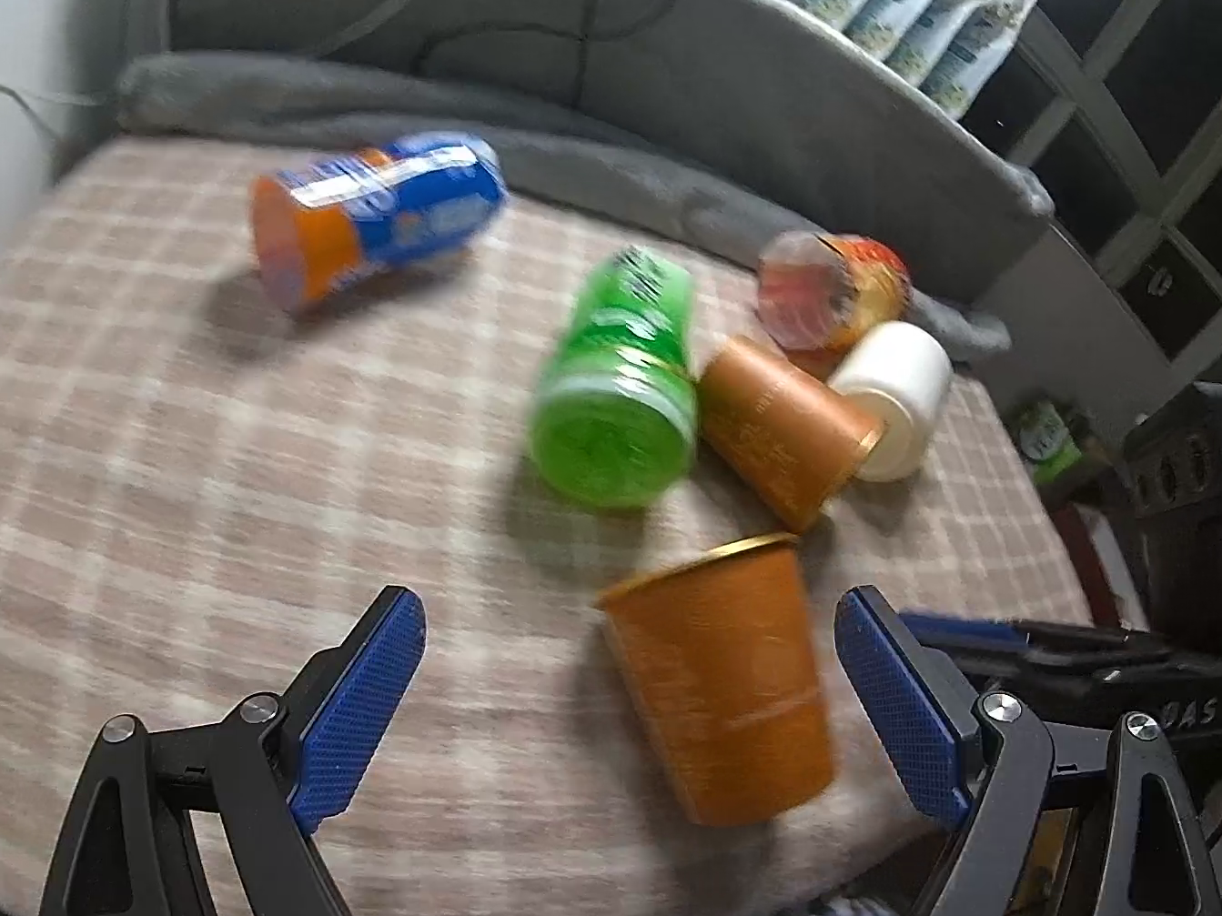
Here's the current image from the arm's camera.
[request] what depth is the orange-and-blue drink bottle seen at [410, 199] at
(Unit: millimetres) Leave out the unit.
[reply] 225
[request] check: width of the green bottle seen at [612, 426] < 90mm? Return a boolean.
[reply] True
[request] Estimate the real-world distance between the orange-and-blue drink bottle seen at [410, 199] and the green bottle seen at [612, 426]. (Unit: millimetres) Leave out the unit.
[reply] 142
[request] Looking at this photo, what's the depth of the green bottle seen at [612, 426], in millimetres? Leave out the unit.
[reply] 201
